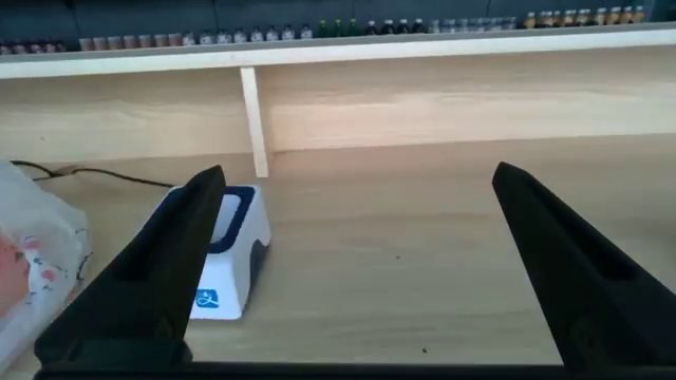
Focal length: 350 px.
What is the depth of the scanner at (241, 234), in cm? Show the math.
Physical span: about 12.3 cm
Opposite edges: (217, 319), (256, 185)
Span in pixels = sqrt((256 - 217)^2 + (319 - 185)^2) = 140 px
Distance = focal length * physical span / span in pixels = 350 * 12.3 / 140 = 30.8 cm
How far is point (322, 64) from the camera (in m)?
0.538
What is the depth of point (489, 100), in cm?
56.9
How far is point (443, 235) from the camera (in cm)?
37.0
